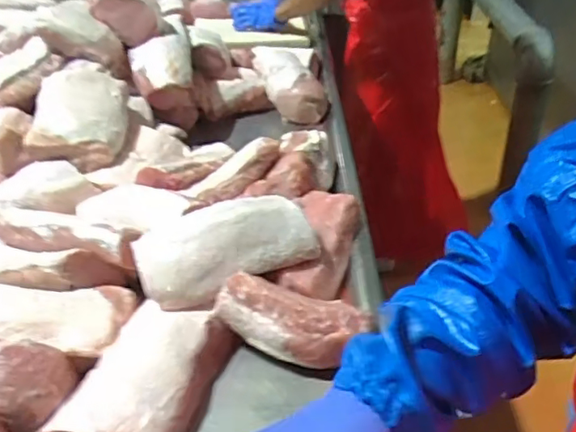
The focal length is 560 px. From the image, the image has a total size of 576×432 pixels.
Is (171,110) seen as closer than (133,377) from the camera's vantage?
No

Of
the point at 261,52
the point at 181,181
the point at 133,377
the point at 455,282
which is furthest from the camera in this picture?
the point at 261,52

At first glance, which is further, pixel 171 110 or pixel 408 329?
pixel 171 110

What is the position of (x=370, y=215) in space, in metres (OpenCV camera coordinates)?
(0.256, -0.001, 1.715)

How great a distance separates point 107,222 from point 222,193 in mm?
154

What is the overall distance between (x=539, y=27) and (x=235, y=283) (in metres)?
1.558

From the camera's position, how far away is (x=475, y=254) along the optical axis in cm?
37.0

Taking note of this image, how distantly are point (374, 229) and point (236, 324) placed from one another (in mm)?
1156

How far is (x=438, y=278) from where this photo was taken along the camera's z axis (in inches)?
14.16

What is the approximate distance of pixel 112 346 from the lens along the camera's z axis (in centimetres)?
65.9

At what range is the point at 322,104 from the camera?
111.4cm

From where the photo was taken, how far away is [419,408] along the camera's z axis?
0.295 metres

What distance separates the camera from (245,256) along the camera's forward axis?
0.672 meters

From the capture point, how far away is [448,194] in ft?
5.940

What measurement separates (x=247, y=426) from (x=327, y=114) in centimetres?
68.4

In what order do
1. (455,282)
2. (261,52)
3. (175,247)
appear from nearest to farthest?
(455,282)
(175,247)
(261,52)

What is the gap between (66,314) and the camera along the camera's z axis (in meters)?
0.662

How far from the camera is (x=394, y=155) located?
1.638 meters

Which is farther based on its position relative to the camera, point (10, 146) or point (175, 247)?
point (10, 146)

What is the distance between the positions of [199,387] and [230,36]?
1105mm

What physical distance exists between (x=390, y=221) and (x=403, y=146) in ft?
0.839

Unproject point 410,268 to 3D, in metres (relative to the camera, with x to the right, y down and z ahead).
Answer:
(0.411, 0.178, 1.859)

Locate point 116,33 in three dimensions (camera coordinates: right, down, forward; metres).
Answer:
(-0.308, -0.330, 1.052)
